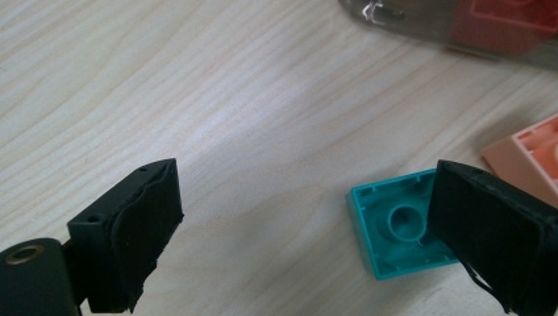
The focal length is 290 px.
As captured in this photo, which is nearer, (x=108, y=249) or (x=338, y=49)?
(x=108, y=249)

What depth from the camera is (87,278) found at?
0.203 ft

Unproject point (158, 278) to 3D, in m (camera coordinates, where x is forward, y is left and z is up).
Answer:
(0.123, 0.052, -0.052)

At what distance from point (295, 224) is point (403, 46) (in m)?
0.099

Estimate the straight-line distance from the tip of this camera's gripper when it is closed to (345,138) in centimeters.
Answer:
3.1

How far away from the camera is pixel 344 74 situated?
0.451ft

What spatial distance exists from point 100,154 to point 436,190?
0.482ft

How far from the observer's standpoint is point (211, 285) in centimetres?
12.1

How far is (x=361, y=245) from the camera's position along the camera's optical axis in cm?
11.4

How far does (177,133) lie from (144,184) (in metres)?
0.067

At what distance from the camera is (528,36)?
0.372 feet

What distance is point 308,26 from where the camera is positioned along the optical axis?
146mm

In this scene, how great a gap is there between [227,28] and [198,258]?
4.56 inches

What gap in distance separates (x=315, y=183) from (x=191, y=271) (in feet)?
0.216

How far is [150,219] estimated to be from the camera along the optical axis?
0.249 feet

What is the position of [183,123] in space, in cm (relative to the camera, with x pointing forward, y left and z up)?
(14.0, 4.7, 1.7)

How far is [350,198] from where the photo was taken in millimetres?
116

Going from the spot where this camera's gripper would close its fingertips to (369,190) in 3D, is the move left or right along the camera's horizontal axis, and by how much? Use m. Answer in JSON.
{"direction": "right", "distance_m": 0.026}

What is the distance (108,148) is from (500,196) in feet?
0.512

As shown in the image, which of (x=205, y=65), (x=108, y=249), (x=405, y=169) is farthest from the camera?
(x=205, y=65)

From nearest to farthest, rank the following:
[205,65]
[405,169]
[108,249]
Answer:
1. [108,249]
2. [405,169]
3. [205,65]

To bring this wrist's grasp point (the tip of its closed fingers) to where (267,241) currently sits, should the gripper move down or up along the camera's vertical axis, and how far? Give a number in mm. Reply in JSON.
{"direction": "down", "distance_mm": 28}

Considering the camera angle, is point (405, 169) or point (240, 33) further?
point (240, 33)

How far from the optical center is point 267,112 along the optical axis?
0.448 ft

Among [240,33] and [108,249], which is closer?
[108,249]

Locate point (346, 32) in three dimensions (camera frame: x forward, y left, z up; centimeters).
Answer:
(14.3, -3.4, 6.3)

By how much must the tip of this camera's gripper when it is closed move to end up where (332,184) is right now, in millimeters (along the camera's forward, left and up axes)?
(12, -14, -4)
